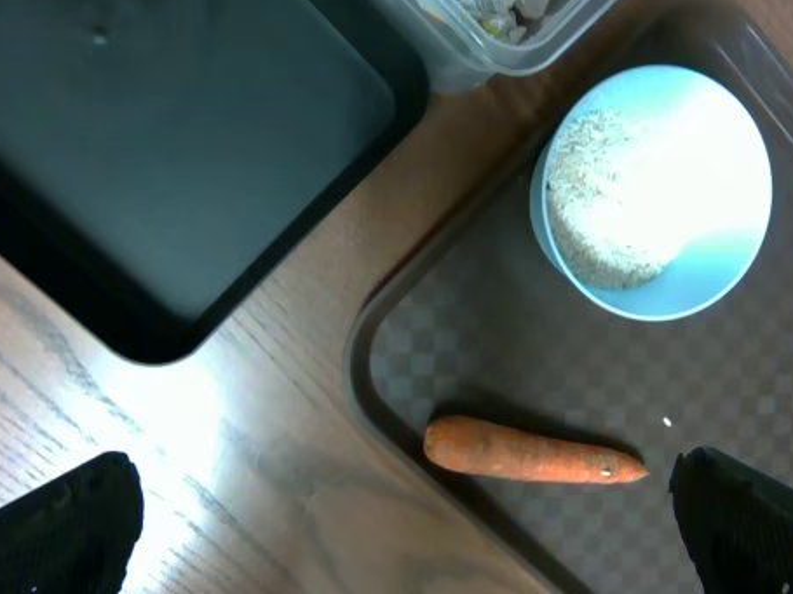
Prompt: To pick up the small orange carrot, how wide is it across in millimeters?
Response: Approximately 23 mm

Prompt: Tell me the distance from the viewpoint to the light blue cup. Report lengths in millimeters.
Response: Approximately 282 mm

